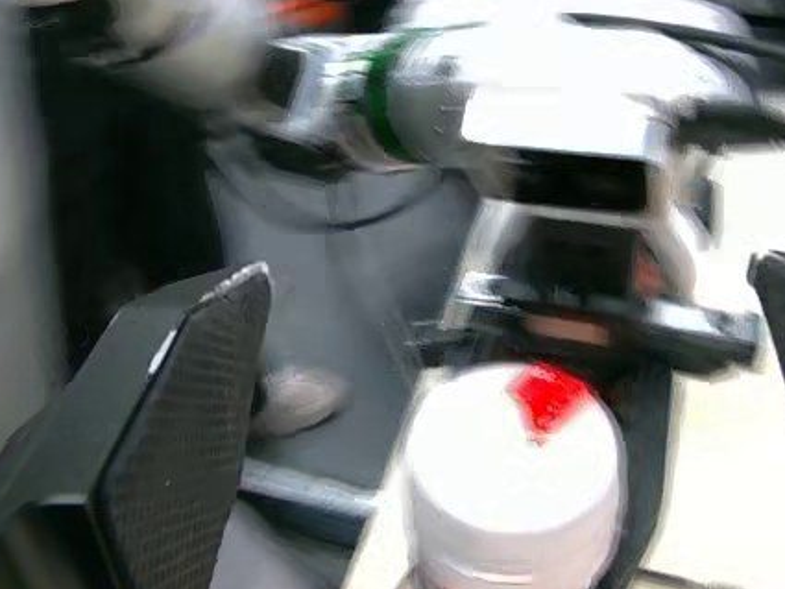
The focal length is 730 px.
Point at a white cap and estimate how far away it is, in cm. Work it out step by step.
Location: (514, 503)
Opposite edges: (410, 487), (621, 487)
Size in pixels = 621 - 410 = 211 px
True size ≈ 3.3 cm
Distance from the camera = focal length · true size / size in pixels = 730 · 3.3 / 211 = 11.4 cm
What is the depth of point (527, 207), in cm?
18.5
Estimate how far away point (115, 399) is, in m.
0.064
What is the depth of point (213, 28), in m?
0.325
